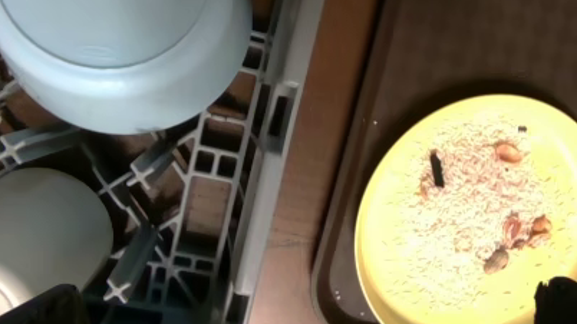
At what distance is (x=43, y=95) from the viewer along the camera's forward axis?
19.5 centimetres

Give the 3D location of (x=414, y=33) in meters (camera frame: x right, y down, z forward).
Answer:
(0.081, -0.083, 0.296)

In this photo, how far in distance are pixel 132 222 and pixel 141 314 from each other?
5.6 cm

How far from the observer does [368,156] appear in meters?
0.30

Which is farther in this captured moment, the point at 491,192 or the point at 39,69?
the point at 491,192

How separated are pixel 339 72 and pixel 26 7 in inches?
6.99

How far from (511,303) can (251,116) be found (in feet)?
0.75

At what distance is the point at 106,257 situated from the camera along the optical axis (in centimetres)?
27.2

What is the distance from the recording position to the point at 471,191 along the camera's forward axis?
1.032 ft

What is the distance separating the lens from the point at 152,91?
0.619 ft

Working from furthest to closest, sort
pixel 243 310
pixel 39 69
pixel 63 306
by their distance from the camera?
pixel 243 310 > pixel 39 69 > pixel 63 306

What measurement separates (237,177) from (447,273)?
0.529 ft

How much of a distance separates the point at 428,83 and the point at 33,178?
0.24m

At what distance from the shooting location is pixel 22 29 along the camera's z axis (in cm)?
17.4

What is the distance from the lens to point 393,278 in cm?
32.0

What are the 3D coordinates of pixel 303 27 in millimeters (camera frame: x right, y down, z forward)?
(6, -56, 194)

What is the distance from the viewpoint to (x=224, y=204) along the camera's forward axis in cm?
29.5

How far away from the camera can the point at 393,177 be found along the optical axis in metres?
0.31

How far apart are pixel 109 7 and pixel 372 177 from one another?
0.601 feet

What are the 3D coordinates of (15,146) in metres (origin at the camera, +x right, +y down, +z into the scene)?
(-0.148, -0.008, 0.257)

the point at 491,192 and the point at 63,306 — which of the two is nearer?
the point at 63,306

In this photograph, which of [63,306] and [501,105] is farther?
[501,105]

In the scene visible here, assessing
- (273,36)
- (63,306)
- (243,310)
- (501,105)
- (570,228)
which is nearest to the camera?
(63,306)
